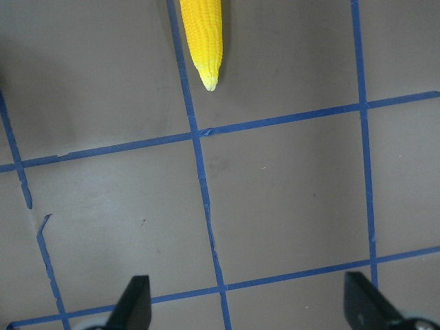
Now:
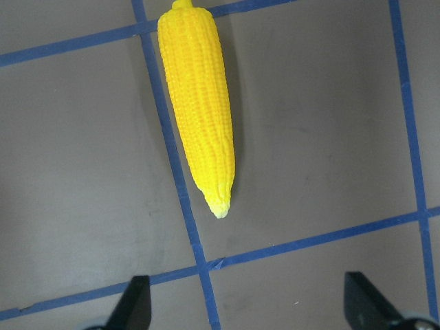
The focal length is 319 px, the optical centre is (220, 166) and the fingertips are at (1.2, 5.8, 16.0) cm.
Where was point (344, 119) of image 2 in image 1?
[306, 26]
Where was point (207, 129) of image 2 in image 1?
[203, 15]
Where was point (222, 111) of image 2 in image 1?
[215, 4]
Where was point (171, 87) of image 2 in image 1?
out of view
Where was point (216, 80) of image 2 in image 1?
out of view
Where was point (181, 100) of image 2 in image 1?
out of view
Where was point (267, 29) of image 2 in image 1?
out of view
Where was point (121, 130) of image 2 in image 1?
[140, 21]
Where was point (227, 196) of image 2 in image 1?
[216, 73]
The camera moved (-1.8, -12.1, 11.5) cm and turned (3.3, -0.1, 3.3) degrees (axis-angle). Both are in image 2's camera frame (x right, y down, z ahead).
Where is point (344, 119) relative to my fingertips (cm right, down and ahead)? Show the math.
Same point in image 1: (306, 26)
Lens distortion: small
Without the rotation = (306, 26) rotated by (-3.3, 0.1, -3.3) degrees = (297, 43)
Disparity in y = 43 − 119 = -76 px
Pixels from centre = 43 − 166 = -123 px
Depth = (focal length × move down − pixels from centre × move ahead) ÷ disparity = (319 × (-12.1) − (-123) × 11.5) ÷ (-76) = (-3859.9 − (-1414.5)) ÷ (-76) = -2445.4 ÷ (-76) = 32.2 cm
Right of the camera = (x − centre x) × depth ÷ focal length = (344 − 220) × 32.2 ÷ 319 = 12.5 cm
Down from the camera = (y − centre y) × depth ÷ focal length = (119 − 166) × 32.2 ÷ 319 = -4.7 cm
Offset = (right, down, depth) − fingertips = (12.5, -4.7, 32.2) − (1.2, 5.8, 16.0) = (11.3, -10.5, 16.2) cm
Between the fingers? no
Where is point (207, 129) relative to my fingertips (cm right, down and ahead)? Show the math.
Same point in image 1: (203, 15)
Lens distortion: small
Without the rotation = (203, 15) rotated by (-3.3, 0.1, -3.3) degrees = (196, 38)
Disparity in y = 38 − 129 = -91 px
Pixels from centre = 38 − 166 = -128 px
Depth = (focal length × move down − pixels from centre × move ahead) ÷ disparity = (319 × (-12.1) − (-128) × 11.5) ÷ (-91) = (-3859.9 − (-1472)) ÷ (-91) = -2387.9 ÷ (-91) = 26.2 cm
Right of the camera = (x − centre x) × depth ÷ focal length = (207 − 220) × 26.2 ÷ 319 = -1.1 cm
Down from the camera = (y − centre y) × depth ÷ focal length = (129 − 166) × 26.2 ÷ 319 = -3.0 cm
Offset = (right, down, depth) − fingertips = (-1.1, -3.0, 26.2) − (1.2, 5.8, 16.0) = (-2.3, -8.8, 10.2) cm
Between the fingers? no
